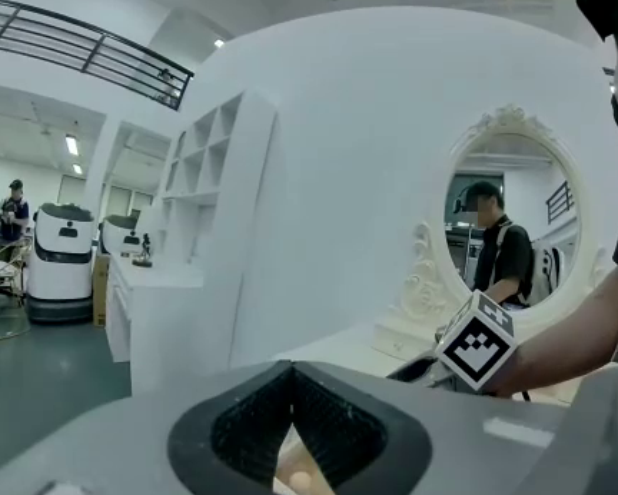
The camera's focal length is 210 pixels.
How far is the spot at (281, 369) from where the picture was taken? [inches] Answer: about 3.7 inches
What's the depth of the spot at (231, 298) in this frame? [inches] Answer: about 45.7 inches
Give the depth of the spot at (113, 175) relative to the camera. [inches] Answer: about 123.3 inches
